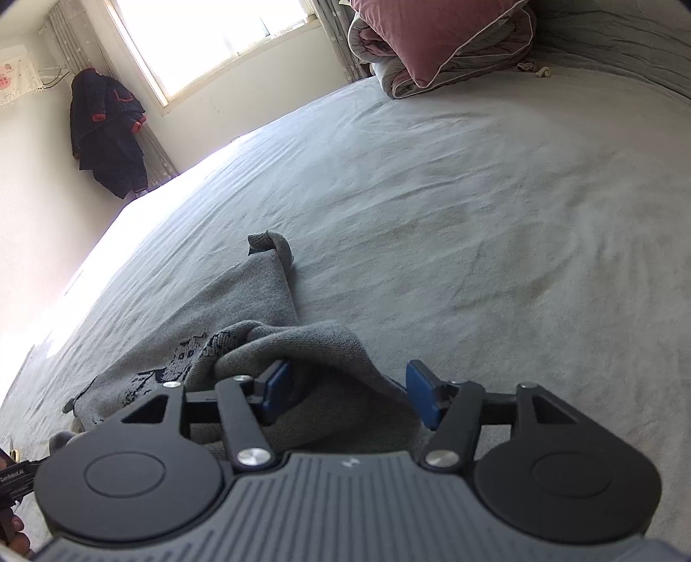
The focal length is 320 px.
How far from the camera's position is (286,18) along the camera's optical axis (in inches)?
68.90

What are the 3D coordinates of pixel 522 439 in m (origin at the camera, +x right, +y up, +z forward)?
(0.038, -0.033, 0.056)

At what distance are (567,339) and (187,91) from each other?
271.5 centimetres

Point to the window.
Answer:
(207, 39)

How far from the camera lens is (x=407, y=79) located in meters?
0.68

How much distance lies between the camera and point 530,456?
0.05 m

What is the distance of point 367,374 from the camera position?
0.14 m

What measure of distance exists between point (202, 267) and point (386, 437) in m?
0.38

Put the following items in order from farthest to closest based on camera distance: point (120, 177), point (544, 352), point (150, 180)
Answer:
point (150, 180) → point (120, 177) → point (544, 352)

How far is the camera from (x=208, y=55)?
6.015 ft

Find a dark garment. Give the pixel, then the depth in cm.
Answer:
(108, 138), 163.9 cm

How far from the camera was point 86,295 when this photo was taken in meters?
0.72

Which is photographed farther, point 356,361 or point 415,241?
point 415,241

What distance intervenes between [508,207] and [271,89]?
7.582ft

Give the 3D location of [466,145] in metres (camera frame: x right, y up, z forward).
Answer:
(0.156, 0.187, 0.377)

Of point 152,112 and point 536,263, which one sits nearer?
point 536,263

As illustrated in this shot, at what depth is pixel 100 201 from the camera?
1817 millimetres

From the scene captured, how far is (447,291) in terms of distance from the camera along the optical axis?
0.766 ft

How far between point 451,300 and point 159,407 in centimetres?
20.0
